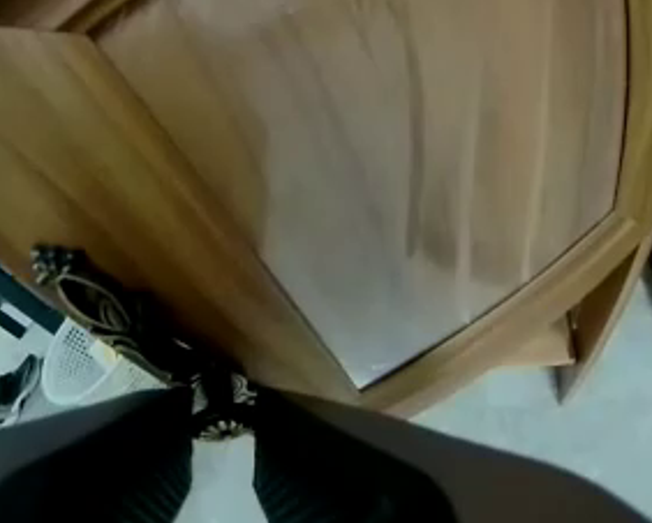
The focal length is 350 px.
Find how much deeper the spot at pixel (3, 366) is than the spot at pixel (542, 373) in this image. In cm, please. around 52 cm
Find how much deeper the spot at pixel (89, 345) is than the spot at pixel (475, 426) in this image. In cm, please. around 11 cm
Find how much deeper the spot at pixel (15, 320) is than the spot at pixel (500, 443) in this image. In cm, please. around 66 cm
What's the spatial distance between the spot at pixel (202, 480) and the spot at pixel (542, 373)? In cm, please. around 63 cm
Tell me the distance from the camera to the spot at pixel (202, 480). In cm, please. around 61 cm
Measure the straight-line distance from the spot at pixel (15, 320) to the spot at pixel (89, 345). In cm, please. around 101 cm
